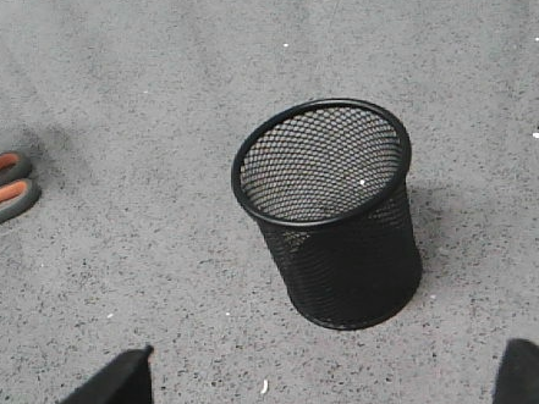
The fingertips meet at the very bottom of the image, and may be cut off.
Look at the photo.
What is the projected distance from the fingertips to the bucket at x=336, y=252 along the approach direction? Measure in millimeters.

162 mm

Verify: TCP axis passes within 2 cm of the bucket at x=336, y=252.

no

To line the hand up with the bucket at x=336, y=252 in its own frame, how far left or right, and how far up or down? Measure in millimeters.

right 5 mm; down 40 mm

